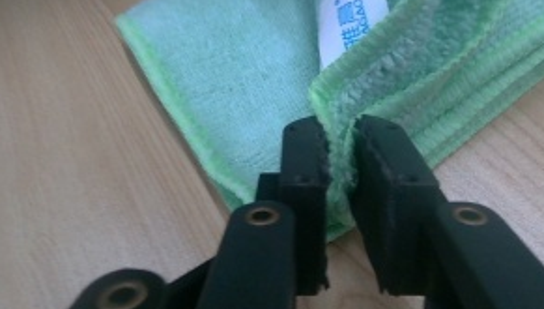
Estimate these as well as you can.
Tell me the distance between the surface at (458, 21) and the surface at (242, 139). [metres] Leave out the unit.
0.075
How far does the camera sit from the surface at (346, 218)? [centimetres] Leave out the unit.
9.6
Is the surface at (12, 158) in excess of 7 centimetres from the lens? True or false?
true
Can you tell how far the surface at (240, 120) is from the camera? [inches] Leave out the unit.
5.5
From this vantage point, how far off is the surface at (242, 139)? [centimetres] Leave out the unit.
13.6
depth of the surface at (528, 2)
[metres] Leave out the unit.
0.100
